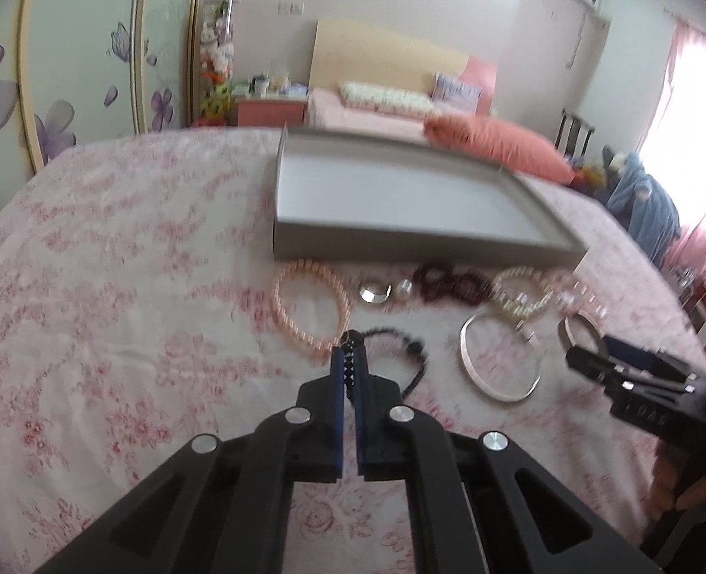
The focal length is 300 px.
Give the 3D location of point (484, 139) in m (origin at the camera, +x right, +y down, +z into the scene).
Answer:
(0.572, -0.632, 1.106)

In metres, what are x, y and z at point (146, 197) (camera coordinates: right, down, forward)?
(-0.200, -0.086, 0.235)

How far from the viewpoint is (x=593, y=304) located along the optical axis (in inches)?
9.94

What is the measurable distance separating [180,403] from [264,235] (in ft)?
0.463

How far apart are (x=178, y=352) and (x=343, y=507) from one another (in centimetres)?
11.7

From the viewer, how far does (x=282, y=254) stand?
205 mm

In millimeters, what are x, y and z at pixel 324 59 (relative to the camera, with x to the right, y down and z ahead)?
(-187, -1566, 1652)

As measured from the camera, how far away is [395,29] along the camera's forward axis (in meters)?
1.583

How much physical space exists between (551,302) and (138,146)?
21.15 inches

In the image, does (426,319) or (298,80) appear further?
(298,80)

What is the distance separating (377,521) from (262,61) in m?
2.357

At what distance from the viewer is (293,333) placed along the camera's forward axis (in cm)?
16.9

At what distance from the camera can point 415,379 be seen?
0.532 ft

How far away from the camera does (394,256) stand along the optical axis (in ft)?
0.728

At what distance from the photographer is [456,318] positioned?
20.3 centimetres

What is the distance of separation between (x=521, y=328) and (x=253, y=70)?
7.507 ft

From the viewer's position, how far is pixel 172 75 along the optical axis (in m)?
1.264

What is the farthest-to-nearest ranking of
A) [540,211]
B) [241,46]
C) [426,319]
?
[241,46], [540,211], [426,319]

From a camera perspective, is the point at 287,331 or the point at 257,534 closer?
the point at 257,534

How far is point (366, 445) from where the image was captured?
0.064 metres

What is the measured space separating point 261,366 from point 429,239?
14.3 centimetres

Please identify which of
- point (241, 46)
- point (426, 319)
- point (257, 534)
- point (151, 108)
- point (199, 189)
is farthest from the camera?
point (241, 46)

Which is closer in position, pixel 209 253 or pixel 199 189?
pixel 209 253
